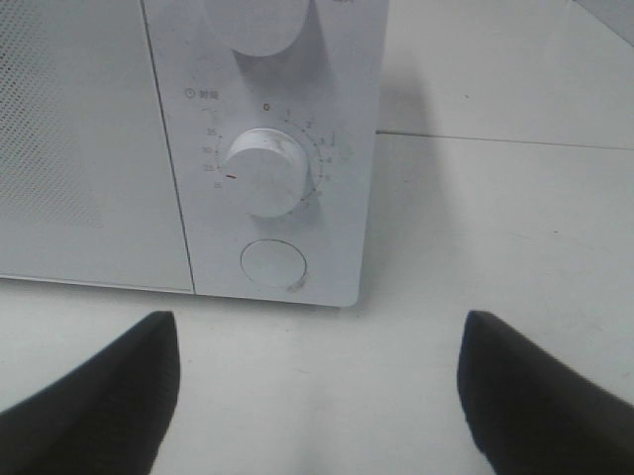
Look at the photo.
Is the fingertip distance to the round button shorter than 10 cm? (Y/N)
N.

